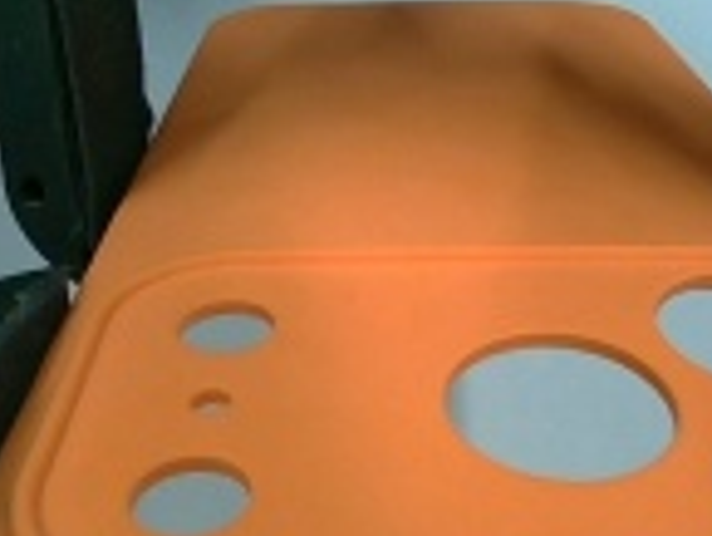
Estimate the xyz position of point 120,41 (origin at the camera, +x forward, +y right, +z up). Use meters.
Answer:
(0.125, -0.027, 0.026)

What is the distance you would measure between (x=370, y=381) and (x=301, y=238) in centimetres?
2.2

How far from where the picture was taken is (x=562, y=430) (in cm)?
21.9

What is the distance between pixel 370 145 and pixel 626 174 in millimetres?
29

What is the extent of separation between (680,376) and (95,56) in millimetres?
69

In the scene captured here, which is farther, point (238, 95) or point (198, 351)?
point (238, 95)

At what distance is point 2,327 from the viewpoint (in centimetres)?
8.1

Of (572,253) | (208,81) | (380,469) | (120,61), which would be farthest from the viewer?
(208,81)

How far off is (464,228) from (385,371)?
23 millimetres

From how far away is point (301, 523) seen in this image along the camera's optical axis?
67 mm

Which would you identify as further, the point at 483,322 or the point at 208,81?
the point at 208,81

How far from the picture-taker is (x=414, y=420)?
7.6cm

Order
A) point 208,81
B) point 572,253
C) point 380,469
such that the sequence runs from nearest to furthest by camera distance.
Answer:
point 380,469 < point 572,253 < point 208,81

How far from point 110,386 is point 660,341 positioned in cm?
4.3

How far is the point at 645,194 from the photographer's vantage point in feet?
0.348

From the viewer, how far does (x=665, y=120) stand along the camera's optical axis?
0.133 metres

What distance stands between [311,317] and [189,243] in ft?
0.056

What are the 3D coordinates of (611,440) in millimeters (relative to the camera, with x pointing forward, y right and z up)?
(220, 53, -36)

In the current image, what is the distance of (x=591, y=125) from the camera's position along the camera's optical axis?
5.07 inches

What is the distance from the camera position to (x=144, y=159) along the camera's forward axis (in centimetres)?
12.5

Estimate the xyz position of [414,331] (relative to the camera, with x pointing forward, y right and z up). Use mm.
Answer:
(85, 5, -5)

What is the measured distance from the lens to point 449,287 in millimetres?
91

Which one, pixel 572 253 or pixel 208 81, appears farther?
pixel 208 81
